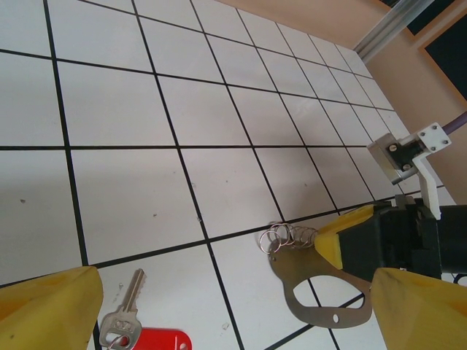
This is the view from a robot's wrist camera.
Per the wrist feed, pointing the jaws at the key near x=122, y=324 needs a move down.
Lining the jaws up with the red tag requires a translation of 5.6 centimeters to the left and 11.6 centimeters down.
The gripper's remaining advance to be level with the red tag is 5.8 centimeters.
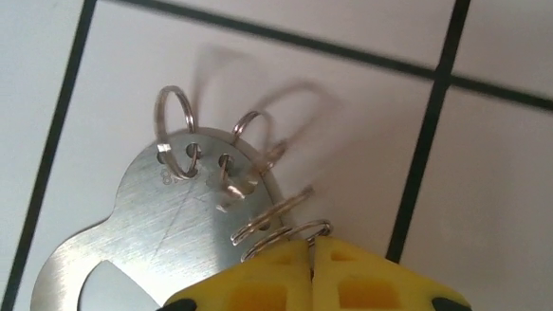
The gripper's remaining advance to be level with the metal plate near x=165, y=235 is 0.9 centimeters.
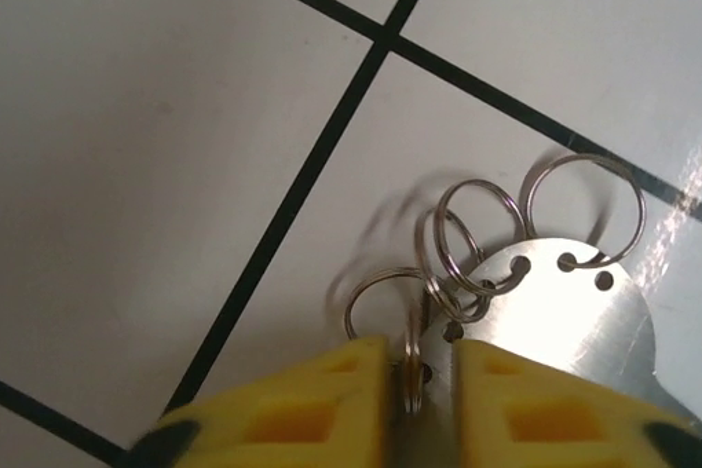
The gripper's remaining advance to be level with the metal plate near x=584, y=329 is 1.7 centimeters.
